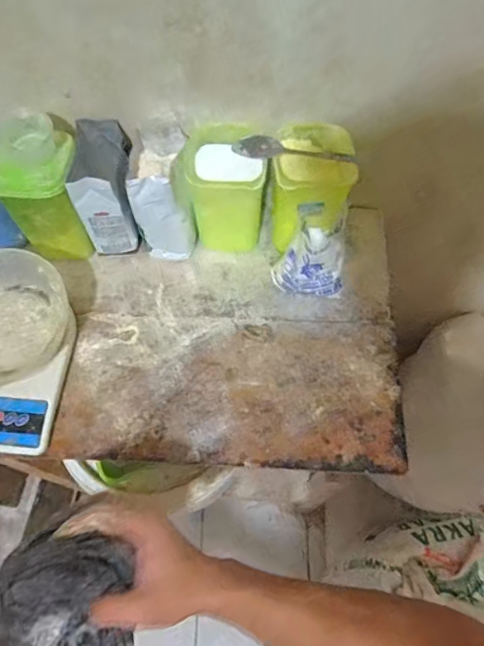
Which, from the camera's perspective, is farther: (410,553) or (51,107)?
(410,553)

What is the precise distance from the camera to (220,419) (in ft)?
1.914

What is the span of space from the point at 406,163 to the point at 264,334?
0.995 feet

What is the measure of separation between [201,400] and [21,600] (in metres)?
0.277

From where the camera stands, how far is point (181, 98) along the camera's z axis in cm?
56.5

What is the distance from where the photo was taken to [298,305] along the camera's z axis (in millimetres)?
651

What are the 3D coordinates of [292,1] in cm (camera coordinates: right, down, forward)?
(5.0, -31.7, 46.8)

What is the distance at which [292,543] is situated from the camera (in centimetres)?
133.4

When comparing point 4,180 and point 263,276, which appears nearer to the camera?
point 4,180

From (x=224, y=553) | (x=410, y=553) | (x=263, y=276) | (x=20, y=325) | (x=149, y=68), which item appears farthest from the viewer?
(x=224, y=553)

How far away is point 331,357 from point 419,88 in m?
0.335

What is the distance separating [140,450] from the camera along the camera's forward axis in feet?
1.871

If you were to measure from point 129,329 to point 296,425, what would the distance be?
0.829ft

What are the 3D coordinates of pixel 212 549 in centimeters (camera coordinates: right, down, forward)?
(-8.7, 67.0, 140.8)

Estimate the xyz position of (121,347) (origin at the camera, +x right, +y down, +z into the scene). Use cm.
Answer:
(-15.9, 3.2, 62.6)

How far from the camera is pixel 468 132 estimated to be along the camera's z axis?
0.612m

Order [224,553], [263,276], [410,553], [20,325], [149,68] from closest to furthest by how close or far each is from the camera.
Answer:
1. [149,68]
2. [20,325]
3. [263,276]
4. [410,553]
5. [224,553]

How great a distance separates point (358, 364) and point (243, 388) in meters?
0.151

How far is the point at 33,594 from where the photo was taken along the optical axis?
1.270ft

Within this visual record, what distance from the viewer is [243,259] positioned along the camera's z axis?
683mm

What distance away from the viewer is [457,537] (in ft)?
3.266

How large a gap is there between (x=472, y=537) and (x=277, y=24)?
39.96 inches

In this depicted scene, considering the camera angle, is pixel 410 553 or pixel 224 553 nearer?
pixel 410 553
